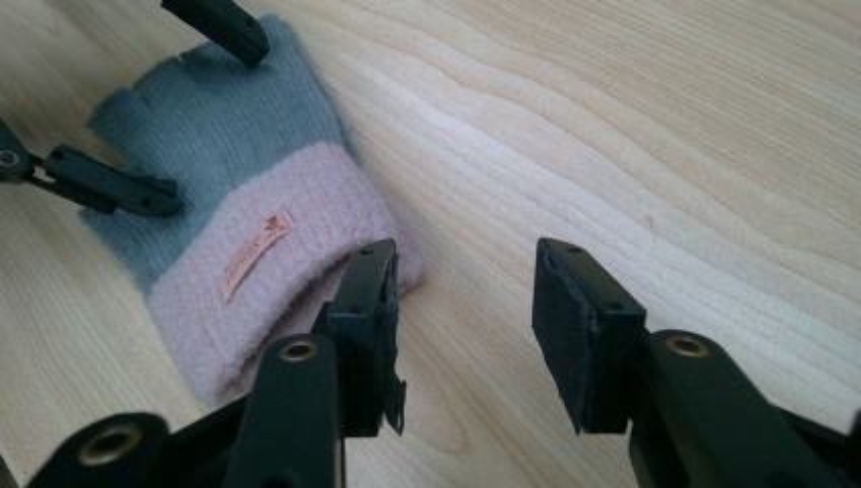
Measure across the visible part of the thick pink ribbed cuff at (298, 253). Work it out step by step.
True span: about 9.1 cm
Edges: (164, 338), (382, 200)
Span in the image = sqrt((382 - 164)^2 + (338 - 200)^2) = 258 px
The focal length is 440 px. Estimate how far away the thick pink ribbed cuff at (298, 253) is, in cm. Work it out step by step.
Depth = focal length * true span / span in the image = 440 * 9.1 / 258 = 15.5 cm
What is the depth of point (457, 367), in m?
0.154
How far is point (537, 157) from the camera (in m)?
0.178
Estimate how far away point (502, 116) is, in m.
0.186
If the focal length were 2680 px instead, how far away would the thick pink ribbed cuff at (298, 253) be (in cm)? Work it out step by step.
Depth = focal length * true span / span in the image = 2680 * 9.1 / 258 = 94.5 cm
